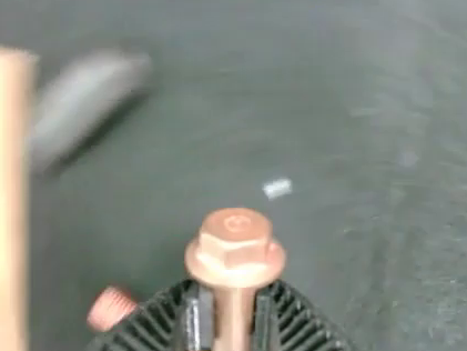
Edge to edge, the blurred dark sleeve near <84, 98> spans 2.2 centimetres.
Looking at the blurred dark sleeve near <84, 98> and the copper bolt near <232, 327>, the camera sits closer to the copper bolt.
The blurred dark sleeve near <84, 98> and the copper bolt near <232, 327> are 8.4 centimetres apart.
